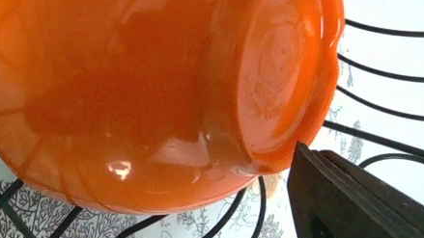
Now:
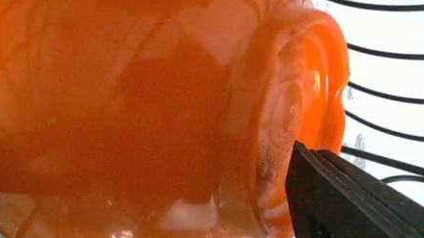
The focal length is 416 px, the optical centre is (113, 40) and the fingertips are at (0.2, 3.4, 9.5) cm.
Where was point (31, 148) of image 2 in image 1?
[37, 84]
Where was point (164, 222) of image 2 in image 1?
[158, 156]
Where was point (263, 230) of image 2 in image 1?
[248, 160]
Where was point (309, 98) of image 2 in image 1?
[300, 42]
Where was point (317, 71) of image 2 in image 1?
[309, 14]
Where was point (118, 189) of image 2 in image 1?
[116, 125]
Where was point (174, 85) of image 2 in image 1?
[169, 25]
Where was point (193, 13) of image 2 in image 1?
out of view
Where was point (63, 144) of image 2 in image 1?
[66, 80]
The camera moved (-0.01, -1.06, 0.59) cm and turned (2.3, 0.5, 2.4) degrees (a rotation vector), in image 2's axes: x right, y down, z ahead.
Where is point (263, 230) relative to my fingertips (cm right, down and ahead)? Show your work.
Match in image 1: (248, 160)
Lens distortion: small
Without the rotation = (248, 160) rotated by (-2.3, -0.5, -2.4) degrees = (251, 172)
Parallax in y = 172 - 230 = -58 px
Pixels from centre = 172 - 40 = 132 px
Depth = (focal length * move down - pixels from centre * move ahead) / parallax = (416 * (-1.06) - 132 * 0.59) / (-58) = (-440.96 - 77.88) / (-58) = -518.84 / (-58) = 8.9 cm
Right of the camera = (x - centre x) * depth / focal length = (263 - 113) * 8.9 / 416 = 3.2 cm
Down from the camera = (y - centre y) * depth / focal length = (230 - 40) * 8.9 / 416 = 4.1 cm
Offset = (right, down, depth) - fingertips = (3.2, 4.1, 8.9) - (0.2, 3.4, 9.5) = (3.0, 0.7, -0.6) cm
Between the fingers? maybe
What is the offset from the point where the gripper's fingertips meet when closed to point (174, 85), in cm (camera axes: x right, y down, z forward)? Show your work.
Match in image 1: (169, 25)
Lens distortion: small
Without the rotation = (169, 25) rotated by (-2.3, -0.5, -2.4) degrees = (165, 39)
Parallax in y = 39 - 85 = -46 px
Pixels from centre = 39 - 40 = -1 px
Depth = (focal length * move down - pixels from centre * move ahead) / parallax = (416 * (-1.06) - (-1) * 0.59) / (-46) = (-440.96 - (-0.59)) / (-46) = -440.37 / (-46) = 9.6 cm
Right of the camera = (x - centre x) * depth / focal length = (174 - 113) * 9.6 / 416 = 1.4 cm
Down from the camera = (y - centre y) * depth / focal length = (85 - 40) * 9.6 / 416 = 1.0 cm
Offset = (right, down, depth) - fingertips = (1.4, 1.0, 9.6) - (0.2, 3.4, 9.5) = (1.2, -2.4, 0.1) cm
Between the fingers? no
